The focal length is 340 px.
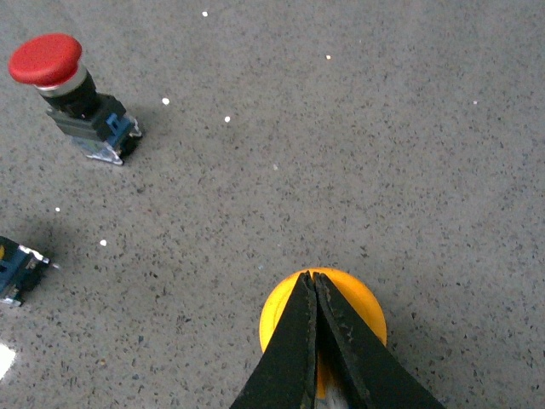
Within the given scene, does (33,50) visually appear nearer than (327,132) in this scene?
Yes

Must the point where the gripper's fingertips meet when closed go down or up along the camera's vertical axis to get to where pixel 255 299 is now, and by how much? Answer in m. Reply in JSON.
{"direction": "down", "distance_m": 0.025}

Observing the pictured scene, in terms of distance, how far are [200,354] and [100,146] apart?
0.14 m

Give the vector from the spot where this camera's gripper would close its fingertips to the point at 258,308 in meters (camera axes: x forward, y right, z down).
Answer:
(0.074, -0.015, 0.029)

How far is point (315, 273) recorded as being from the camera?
97 mm

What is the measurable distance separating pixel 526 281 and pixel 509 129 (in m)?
0.10

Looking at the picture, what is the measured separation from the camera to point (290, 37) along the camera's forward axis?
27.4 centimetres

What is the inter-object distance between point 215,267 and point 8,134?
198 mm

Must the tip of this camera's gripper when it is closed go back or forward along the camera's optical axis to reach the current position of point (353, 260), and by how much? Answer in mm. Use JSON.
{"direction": "forward", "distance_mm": 82}

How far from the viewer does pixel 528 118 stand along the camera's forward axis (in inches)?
8.49

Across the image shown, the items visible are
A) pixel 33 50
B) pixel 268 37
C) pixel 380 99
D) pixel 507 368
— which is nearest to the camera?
pixel 507 368

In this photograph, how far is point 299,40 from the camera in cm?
27.1

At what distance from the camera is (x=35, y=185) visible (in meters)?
0.23

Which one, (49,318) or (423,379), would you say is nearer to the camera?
(423,379)

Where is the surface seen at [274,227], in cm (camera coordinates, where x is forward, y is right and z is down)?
(19.6, 0.1, 1.1)

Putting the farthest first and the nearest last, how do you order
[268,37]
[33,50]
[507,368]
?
[268,37] > [33,50] > [507,368]

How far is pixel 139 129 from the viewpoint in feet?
0.79

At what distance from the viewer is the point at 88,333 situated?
0.18 meters

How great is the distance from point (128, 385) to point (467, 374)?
160mm

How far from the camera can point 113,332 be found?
0.577 feet

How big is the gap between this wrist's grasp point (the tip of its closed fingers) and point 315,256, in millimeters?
86

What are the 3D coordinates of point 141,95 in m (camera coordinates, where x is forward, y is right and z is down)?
(0.258, -0.100, -0.087)

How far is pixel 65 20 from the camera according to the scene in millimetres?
316

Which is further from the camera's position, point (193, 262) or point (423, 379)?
point (193, 262)

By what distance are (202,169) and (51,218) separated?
99 mm

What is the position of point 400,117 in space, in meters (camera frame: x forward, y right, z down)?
(0.225, 0.085, -0.061)

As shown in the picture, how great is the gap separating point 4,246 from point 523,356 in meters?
0.26
